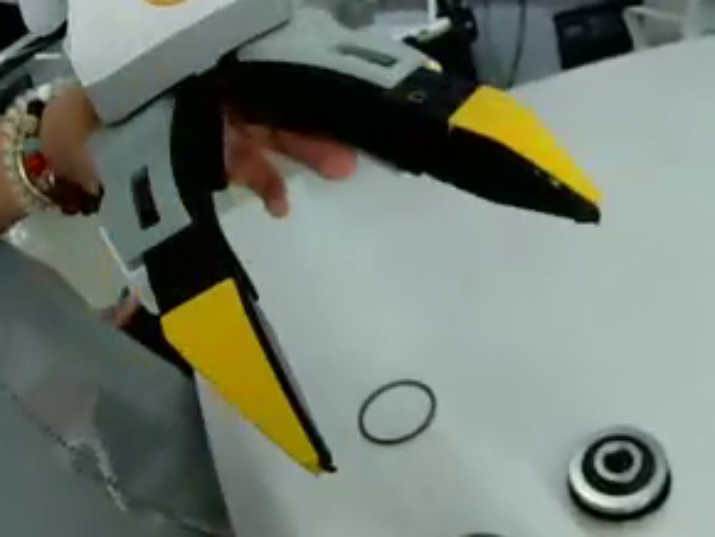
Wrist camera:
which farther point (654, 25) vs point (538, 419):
point (654, 25)
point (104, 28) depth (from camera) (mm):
129
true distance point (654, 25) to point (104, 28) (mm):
1836
